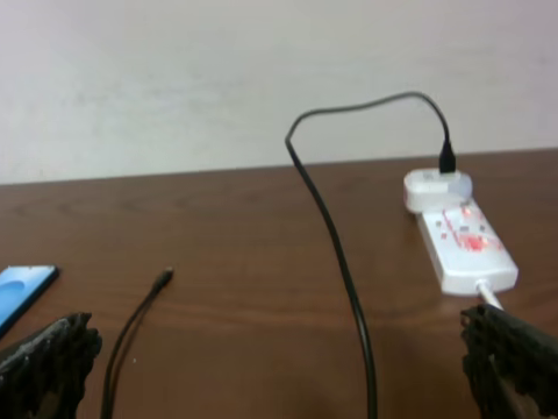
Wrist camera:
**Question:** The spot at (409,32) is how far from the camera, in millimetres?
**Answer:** 521 millimetres

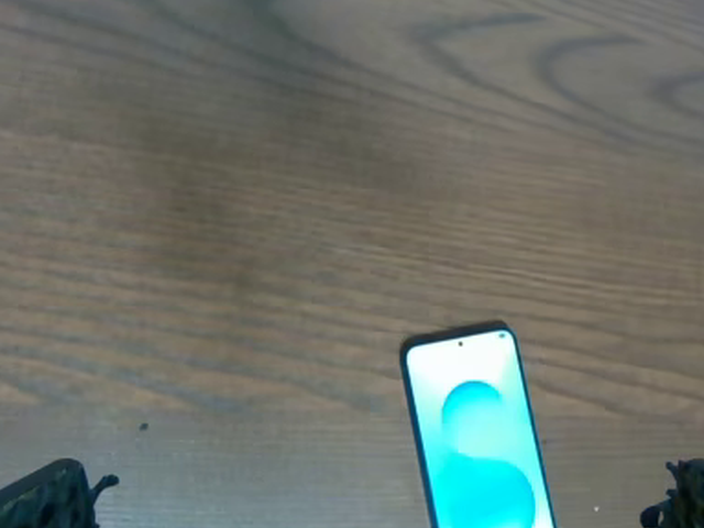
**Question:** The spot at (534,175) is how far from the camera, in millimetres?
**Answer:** 405 millimetres

